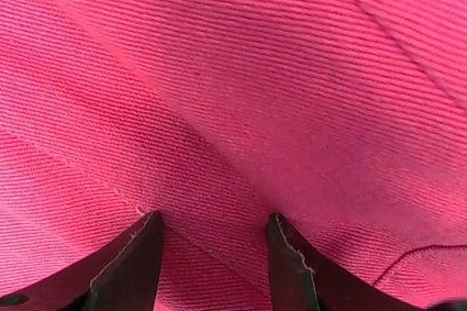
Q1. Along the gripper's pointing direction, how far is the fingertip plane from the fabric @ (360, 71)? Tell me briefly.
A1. It's 0.7 in.

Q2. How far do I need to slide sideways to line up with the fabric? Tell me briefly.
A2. 1.6 in to the right.

